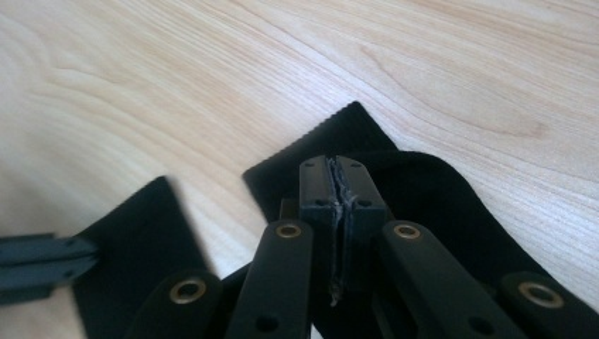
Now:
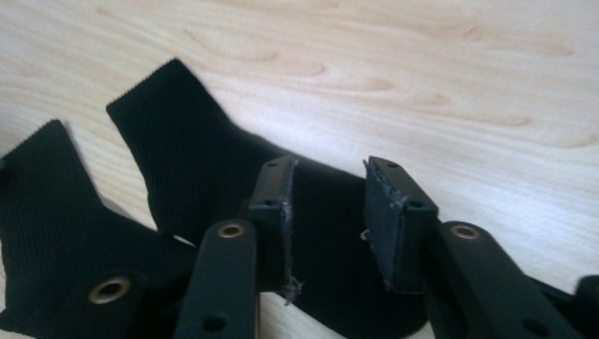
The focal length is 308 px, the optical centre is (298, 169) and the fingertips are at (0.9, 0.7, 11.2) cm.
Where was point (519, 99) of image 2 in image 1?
out of view
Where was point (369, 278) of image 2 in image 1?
out of view
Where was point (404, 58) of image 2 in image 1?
out of view
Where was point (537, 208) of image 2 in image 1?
out of view
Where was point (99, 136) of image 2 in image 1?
[220, 207]
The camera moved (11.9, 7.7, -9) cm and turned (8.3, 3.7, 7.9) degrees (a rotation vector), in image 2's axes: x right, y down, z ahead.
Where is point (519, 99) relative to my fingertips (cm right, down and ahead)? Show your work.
Same point in image 1: out of view, so can't triangulate
Depth by eye ≈ 19.0 cm
Right of the camera = (x − centre x) × depth ÷ focal length = (519 − 298) × 19.0 ÷ 308 = 13.6 cm
Down from the camera = (y − centre y) × depth ÷ focal length = (99 − 169) × 19.0 ÷ 308 = -4.3 cm
From the fingertips = (right, down, depth) − fingertips = (13.6, -4.3, 19.0) − (0.9, 0.7, 11.2) = (12.7, -5.0, 7.8) cm
Between the fingers? no
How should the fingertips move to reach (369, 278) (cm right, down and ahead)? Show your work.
Same point in image 1: out of view, so can't triangulate
Depth by eye ≈ 16.2 cm
Right of the camera = (x − centre x) × depth ÷ focal length = (369 − 298) × 16.2 ÷ 308 = 3.7 cm
Down from the camera = (y − centre y) × depth ÷ focal length = (278 − 169) × 16.2 ÷ 308 = 5.7 cm
From the fingertips = (right, down, depth) − fingertips = (3.7, 5.7, 16.2) − (0.9, 0.7, 11.2) = (2.8, 5.0, 5.0) cm
Between the fingers? no
